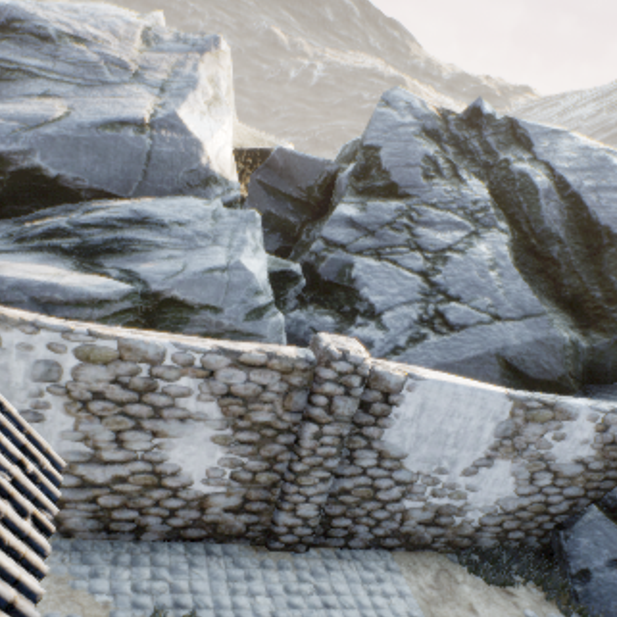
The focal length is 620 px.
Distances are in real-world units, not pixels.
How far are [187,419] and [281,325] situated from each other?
4753mm

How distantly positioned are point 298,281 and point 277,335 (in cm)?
285

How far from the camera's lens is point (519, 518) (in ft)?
32.3

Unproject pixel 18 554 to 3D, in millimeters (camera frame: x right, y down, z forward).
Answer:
(-1656, 1410, 3386)

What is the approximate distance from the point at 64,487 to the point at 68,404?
1186 millimetres

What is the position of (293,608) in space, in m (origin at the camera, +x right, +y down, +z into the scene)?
(-0.20, 3.97, 7.64)

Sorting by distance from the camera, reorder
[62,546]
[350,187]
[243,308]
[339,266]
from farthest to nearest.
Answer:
[350,187] > [339,266] > [243,308] > [62,546]

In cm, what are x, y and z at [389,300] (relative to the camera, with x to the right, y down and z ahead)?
(164, -9, 1253)

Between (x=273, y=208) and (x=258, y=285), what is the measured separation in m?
8.09

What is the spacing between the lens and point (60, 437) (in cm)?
741

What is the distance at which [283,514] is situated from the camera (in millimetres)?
8457

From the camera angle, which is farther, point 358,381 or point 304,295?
point 304,295

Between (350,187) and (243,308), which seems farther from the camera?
(350,187)

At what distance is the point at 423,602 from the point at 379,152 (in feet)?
40.0

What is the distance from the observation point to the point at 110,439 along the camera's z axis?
7.58m

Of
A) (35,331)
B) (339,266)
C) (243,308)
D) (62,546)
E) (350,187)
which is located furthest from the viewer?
(350,187)

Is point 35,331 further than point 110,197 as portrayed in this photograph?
No

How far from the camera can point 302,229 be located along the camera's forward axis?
1925cm

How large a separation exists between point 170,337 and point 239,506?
2647 millimetres

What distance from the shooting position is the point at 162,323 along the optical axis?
1132cm

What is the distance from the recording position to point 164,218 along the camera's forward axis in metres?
13.4

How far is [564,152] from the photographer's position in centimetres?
1608

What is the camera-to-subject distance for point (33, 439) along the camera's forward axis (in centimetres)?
436
